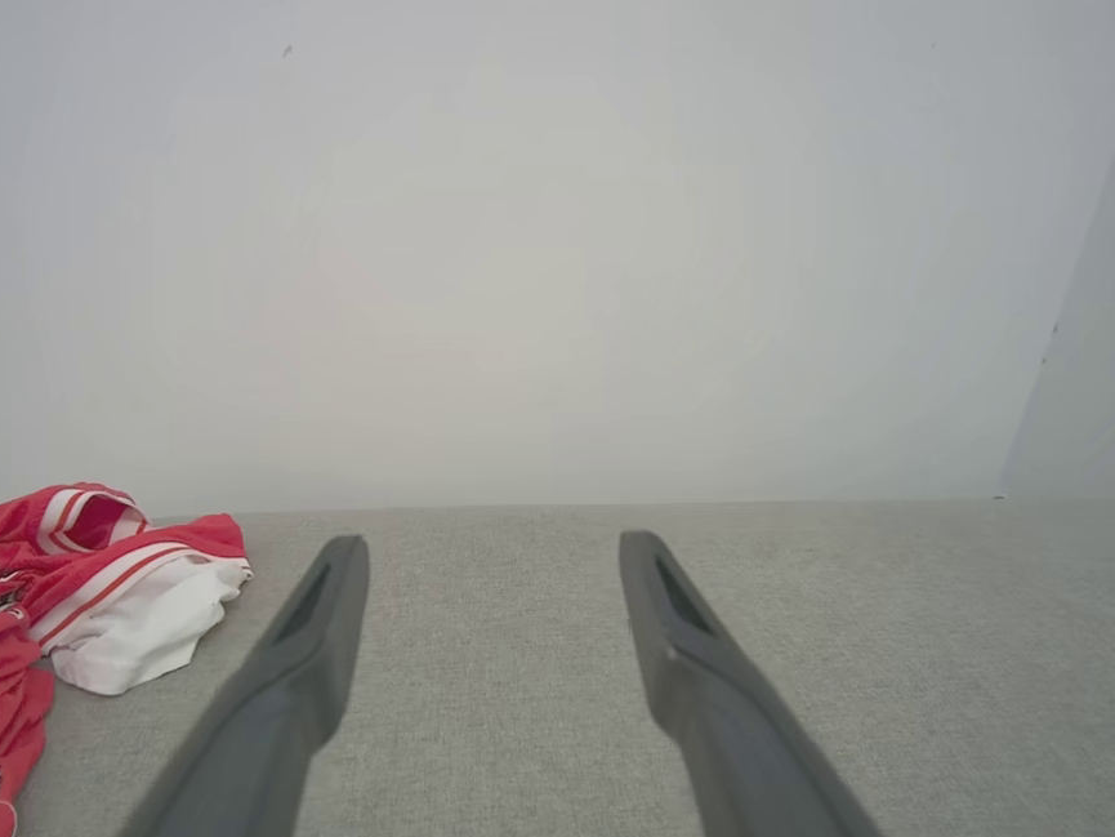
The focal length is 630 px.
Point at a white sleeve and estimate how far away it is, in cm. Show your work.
Position in the image: (125, 642)
Edge pixels: (132, 586), (183, 666)
Size in pixels = sqrt((183 - 132)**2 + (666 - 586)**2) = 95 px
Physical size ~ 5.1 cm
Distance = focal length * physical size / size in pixels = 630 * 5.1 / 95 = 33.8 cm
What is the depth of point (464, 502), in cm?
65.9
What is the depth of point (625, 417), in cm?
64.7
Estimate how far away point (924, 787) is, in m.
0.25
